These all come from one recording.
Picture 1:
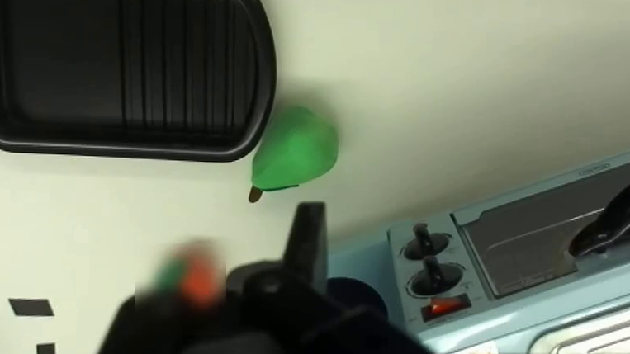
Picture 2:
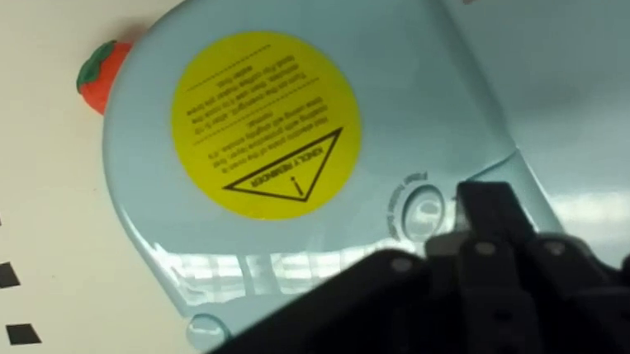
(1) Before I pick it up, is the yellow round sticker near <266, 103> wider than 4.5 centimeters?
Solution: yes
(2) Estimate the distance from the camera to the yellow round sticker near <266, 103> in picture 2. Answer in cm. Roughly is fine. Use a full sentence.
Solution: From where the picture was taken, the yellow round sticker near <266, 103> in picture 2 is about 20 centimeters away.
